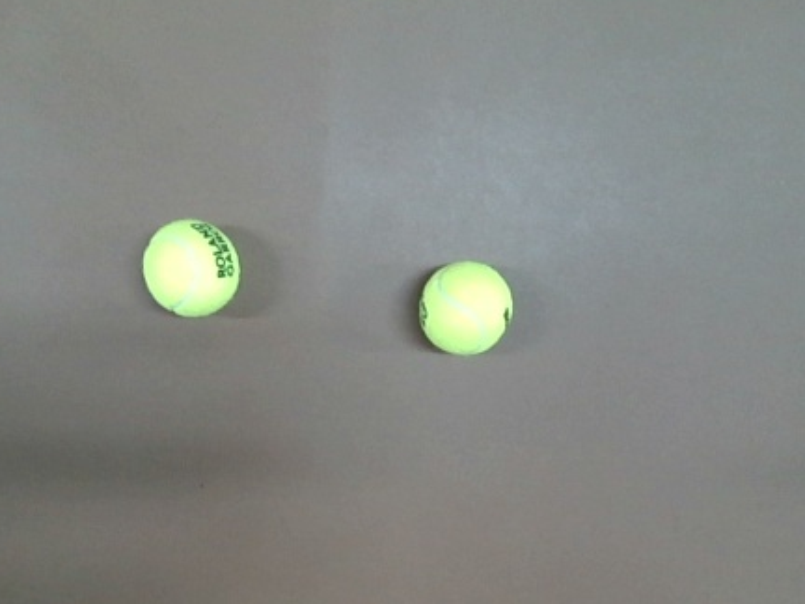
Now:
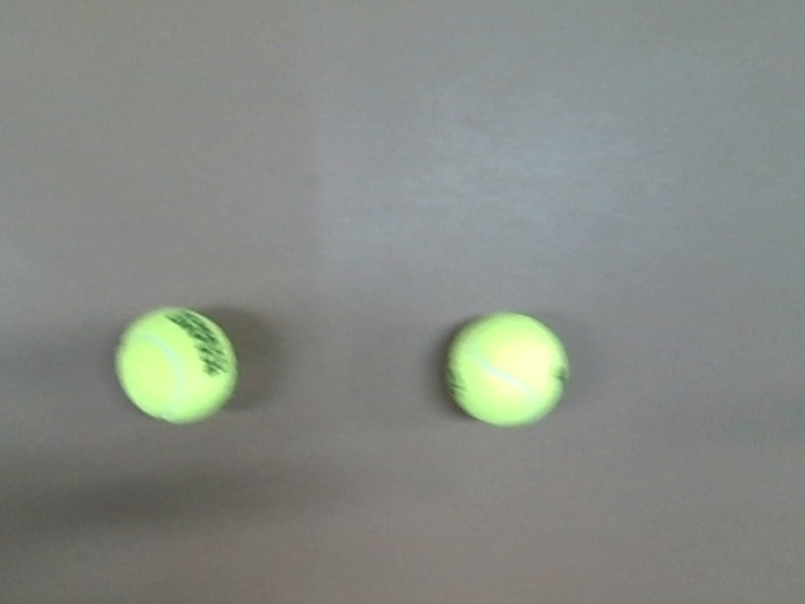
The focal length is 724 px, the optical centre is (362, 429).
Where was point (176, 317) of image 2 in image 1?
[198, 227]
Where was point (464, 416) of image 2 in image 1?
[427, 343]
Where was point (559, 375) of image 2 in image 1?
[505, 315]
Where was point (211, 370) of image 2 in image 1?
[222, 273]
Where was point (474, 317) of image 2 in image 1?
[445, 264]
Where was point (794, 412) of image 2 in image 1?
[696, 378]
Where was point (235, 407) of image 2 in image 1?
[234, 312]
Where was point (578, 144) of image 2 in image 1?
[546, 131]
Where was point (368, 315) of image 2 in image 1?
[356, 250]
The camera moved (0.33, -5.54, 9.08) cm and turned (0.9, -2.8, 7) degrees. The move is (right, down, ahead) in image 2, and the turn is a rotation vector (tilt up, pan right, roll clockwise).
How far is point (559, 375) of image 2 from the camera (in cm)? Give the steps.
In image 1: (505, 315)
Lens distortion: small
With the camera's turn undone = (505, 315) rotated by (-0.9, 2.8, -7) degrees = (527, 307)
Disparity in y = 307 - 375 = -68 px
Pixels from centre = 307 - 429 = -122 px
Depth = (focal length * move down - pixels from centre * move ahead) / disparity = (724 * (-5.54) - (-122) * 9.08) / (-68) = (-4010.96 - (-1107.76)) / (-68) = -2903.2 / (-68) = 42.7 cm
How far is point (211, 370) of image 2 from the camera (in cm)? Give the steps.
In image 1: (222, 273)
Lens distortion: small
With the camera's turn undone = (222, 273) rotated by (-0.9, 2.8, -7) degrees = (242, 302)
Disparity in y = 302 - 370 = -68 px
Pixels from centre = 302 - 429 = -127 px
Depth = (focal length * move down - pixels from centre * move ahead) / disparity = (724 * (-5.54) - (-127) * 9.08) / (-68) = (-4010.96 - (-1153.16)) / (-68) = -2857.8 / (-68) = 42.0 cm
